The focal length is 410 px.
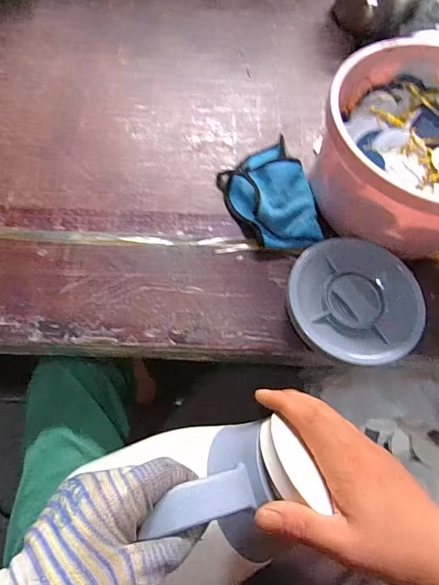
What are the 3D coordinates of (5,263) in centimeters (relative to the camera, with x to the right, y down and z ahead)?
(-24.1, -3.4, 44.9)

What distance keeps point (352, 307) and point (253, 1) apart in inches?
22.44

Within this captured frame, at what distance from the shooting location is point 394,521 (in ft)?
0.867

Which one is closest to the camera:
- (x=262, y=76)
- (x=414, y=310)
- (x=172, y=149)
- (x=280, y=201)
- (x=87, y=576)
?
(x=87, y=576)

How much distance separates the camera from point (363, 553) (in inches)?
10.08

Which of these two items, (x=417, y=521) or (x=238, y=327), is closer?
(x=417, y=521)

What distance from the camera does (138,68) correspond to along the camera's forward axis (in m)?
0.581

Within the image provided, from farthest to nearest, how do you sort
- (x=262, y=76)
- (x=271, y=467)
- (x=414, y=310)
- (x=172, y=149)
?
(x=262, y=76)
(x=172, y=149)
(x=414, y=310)
(x=271, y=467)

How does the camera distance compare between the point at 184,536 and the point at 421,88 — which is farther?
the point at 421,88

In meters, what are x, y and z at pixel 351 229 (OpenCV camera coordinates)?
(0.150, -0.073, 0.465)

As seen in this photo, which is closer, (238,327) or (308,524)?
(308,524)

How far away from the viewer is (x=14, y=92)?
548mm

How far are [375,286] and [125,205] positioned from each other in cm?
30.2

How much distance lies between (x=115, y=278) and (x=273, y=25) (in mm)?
504

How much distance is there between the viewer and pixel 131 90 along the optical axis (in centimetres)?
56.5

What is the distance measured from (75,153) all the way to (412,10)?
1.801ft

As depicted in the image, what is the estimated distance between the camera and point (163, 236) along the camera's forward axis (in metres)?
0.480

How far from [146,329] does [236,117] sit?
0.323 metres

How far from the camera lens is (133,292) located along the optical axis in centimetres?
45.1

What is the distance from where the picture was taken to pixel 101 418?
49.5cm

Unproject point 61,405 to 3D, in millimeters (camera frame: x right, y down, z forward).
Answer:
(-186, 131, 484)

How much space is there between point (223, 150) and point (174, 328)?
0.252 meters

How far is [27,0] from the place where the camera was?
0.623 m
